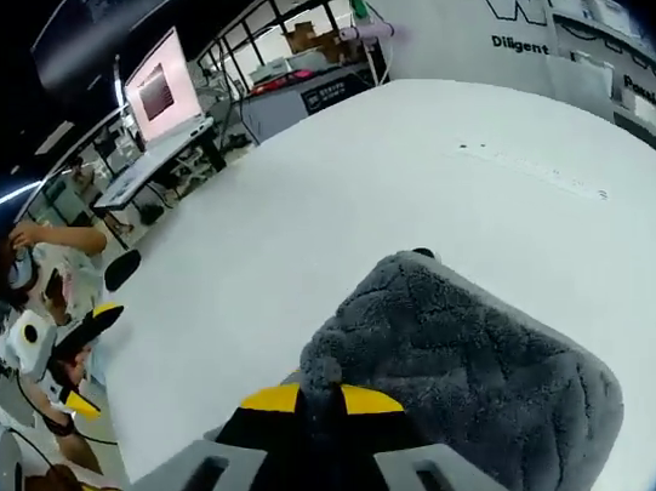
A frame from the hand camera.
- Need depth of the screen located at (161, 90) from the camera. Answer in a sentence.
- The depth is 39.7 centimeters.
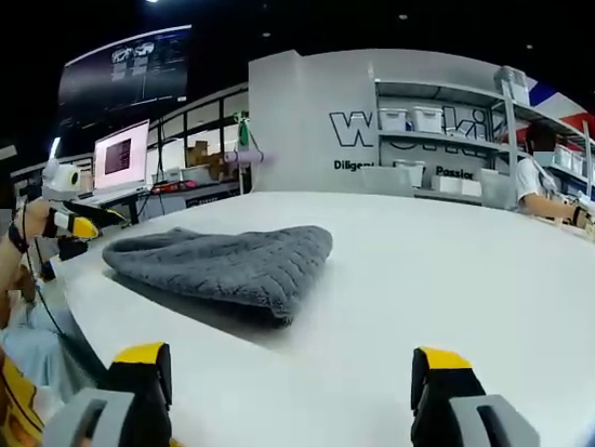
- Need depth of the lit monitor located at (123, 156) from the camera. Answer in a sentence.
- The depth is 61.8 centimeters.
